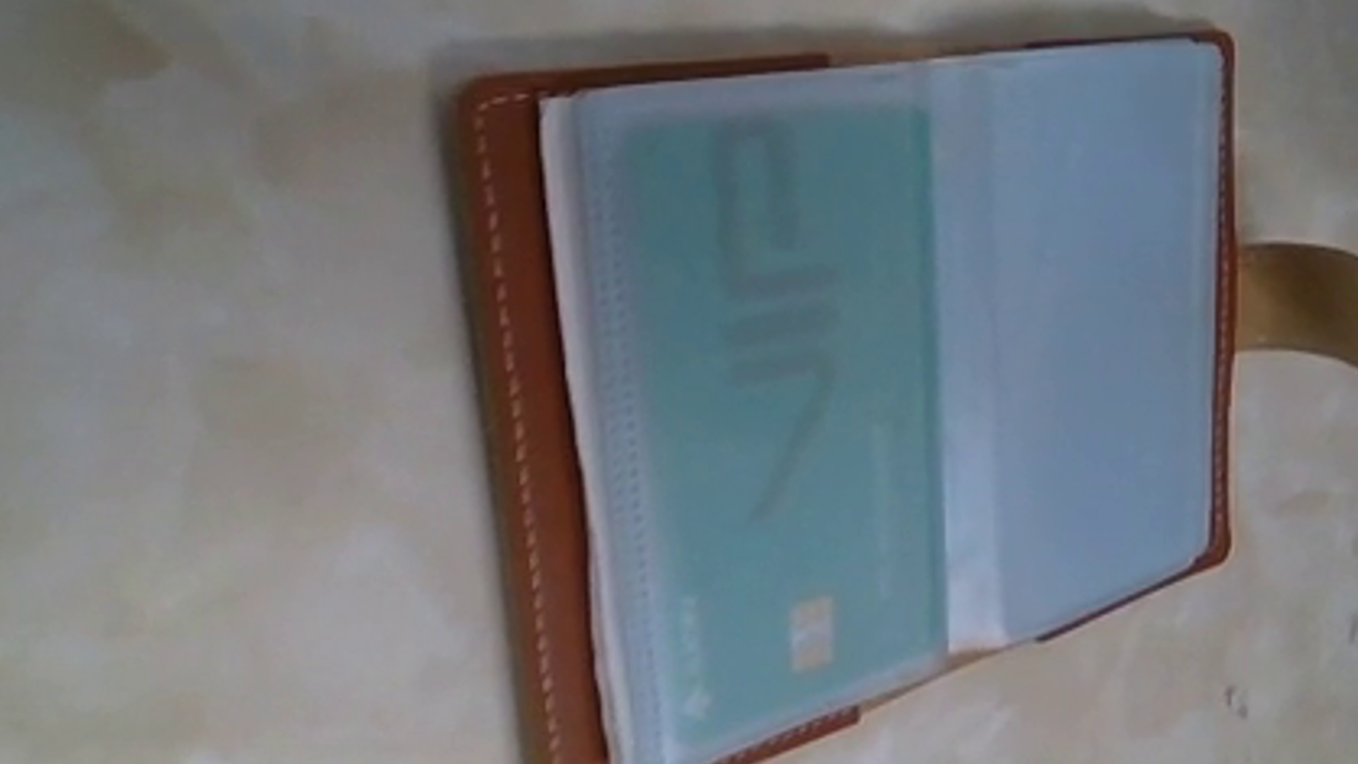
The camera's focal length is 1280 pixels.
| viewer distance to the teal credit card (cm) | 17.3 |
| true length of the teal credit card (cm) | 9.3 |
